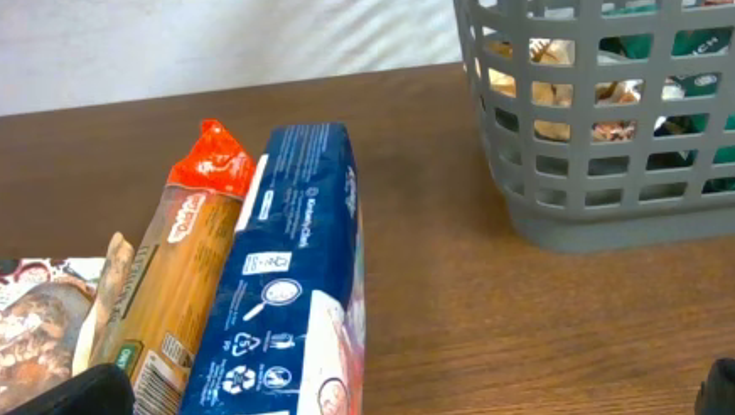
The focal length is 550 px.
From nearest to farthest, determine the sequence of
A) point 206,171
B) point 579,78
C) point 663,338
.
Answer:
1. point 579,78
2. point 663,338
3. point 206,171

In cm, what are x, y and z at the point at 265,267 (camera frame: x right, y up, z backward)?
(-4.7, -2.8, -26.6)

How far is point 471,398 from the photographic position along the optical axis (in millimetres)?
270

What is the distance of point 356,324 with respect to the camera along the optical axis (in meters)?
0.28

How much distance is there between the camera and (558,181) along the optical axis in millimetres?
295

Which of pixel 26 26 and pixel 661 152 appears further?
pixel 26 26

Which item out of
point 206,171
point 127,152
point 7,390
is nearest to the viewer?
point 7,390

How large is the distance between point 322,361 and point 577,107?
0.17 metres

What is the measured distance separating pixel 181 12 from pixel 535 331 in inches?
19.21

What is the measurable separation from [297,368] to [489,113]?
0.17 meters

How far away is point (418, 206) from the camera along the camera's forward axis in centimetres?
40.1

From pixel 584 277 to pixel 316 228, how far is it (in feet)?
0.53

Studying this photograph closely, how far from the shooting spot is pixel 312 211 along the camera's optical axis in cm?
29.7

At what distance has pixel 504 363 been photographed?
28.1cm

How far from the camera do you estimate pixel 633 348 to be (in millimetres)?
272

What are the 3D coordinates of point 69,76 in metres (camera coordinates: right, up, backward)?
(-0.323, 0.144, -0.639)

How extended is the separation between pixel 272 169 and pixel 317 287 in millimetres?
104

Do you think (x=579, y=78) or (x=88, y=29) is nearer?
(x=579, y=78)

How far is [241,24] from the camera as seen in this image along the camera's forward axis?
590mm

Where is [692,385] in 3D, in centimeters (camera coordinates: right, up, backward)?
(15.8, -8.7, -24.9)

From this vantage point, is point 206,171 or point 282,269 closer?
point 282,269

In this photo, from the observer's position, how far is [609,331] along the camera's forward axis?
0.28 meters

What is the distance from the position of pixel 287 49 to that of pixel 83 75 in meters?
0.23
